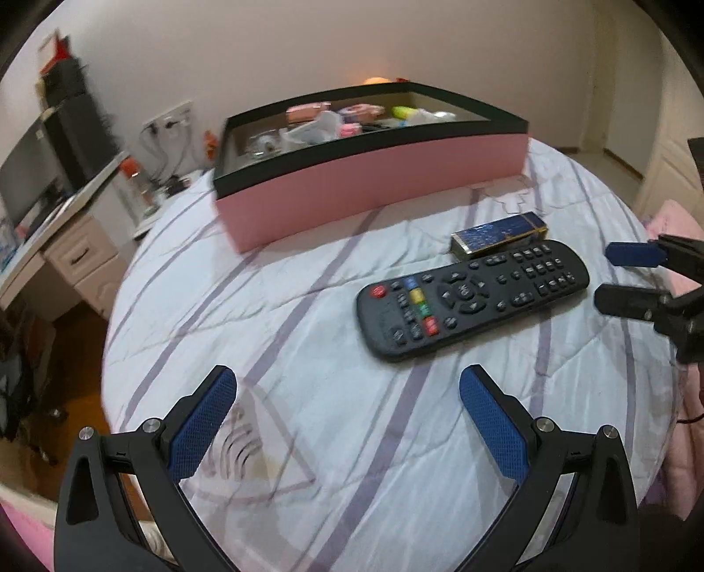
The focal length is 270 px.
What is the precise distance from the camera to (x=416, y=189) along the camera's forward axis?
0.20 m

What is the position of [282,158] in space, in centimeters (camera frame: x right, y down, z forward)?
(-3.9, -8.1, 15.1)

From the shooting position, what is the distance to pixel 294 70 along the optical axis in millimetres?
914

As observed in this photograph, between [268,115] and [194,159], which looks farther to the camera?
[194,159]

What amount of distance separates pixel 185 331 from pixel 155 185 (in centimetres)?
130.5

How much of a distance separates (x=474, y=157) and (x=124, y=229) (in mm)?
1099

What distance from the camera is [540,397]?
0.307ft

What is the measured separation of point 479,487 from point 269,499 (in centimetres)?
8.5

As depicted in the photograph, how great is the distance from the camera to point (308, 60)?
89.4 centimetres

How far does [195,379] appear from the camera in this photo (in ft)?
0.40

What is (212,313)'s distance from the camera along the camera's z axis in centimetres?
14.9

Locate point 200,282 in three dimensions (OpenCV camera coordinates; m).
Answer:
(-0.100, -0.005, 0.169)

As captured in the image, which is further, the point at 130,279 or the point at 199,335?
the point at 130,279

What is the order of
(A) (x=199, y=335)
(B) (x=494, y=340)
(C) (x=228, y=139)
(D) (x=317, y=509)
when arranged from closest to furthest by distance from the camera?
(D) (x=317, y=509)
(B) (x=494, y=340)
(A) (x=199, y=335)
(C) (x=228, y=139)

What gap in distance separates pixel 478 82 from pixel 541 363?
188.2 centimetres

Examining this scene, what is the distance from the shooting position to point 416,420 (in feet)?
0.33

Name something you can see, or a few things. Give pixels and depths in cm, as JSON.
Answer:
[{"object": "blue-and-gold box", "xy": [501, 235], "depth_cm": 14.9}, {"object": "remote", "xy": [473, 296], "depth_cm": 12.4}, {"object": "pink box", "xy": [373, 176], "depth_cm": 17.9}, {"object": "bed", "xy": [308, 396], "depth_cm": 11.3}]

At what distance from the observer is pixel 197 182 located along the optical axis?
0.29 m
